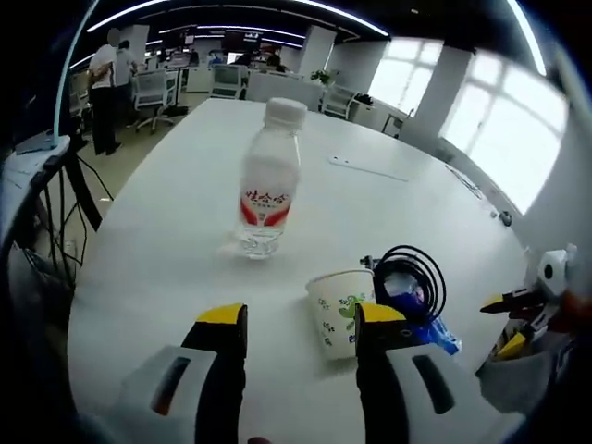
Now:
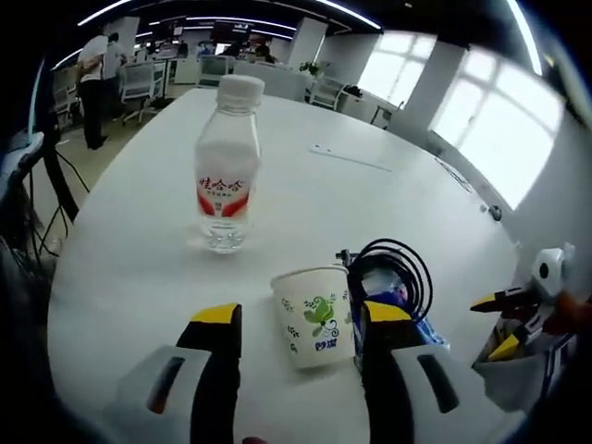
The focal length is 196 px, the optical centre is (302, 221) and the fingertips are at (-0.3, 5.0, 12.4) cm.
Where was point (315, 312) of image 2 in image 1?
[349, 308]
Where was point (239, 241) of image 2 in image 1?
[274, 248]
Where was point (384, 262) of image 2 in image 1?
[402, 266]
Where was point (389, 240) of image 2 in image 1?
[407, 246]
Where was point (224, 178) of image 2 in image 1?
[270, 191]
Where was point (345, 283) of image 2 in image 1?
[372, 284]
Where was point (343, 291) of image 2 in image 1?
[371, 291]
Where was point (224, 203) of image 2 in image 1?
[267, 214]
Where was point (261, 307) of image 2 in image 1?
[294, 307]
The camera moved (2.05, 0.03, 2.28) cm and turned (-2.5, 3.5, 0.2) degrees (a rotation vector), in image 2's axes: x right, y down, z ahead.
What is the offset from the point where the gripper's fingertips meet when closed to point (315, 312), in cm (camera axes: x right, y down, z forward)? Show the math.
Match in image 1: (349, 308)
Lens distortion: too large to triangulate
Estimated depth ≈ 13.6 cm
Right of the camera ≈ 1.0 cm
Down from the camera ≈ 6.9 cm
Offset = (right, down, depth) - fingertips = (1.0, 6.9, 13.6) - (-0.3, 5.0, 12.4) = (1.3, 1.9, 1.2) cm
Between the fingers? no
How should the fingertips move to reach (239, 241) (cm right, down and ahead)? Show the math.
Match in image 1: (274, 248)
Lens distortion: too large to triangulate
Estimated depth ≈ 20.4 cm
Right of the camera ≈ -6.8 cm
Down from the camera ≈ 2.2 cm
Offset = (right, down, depth) - fingertips = (-6.8, 2.2, 20.4) - (-0.3, 5.0, 12.4) = (-6.5, -2.8, 8.0) cm
Between the fingers? no
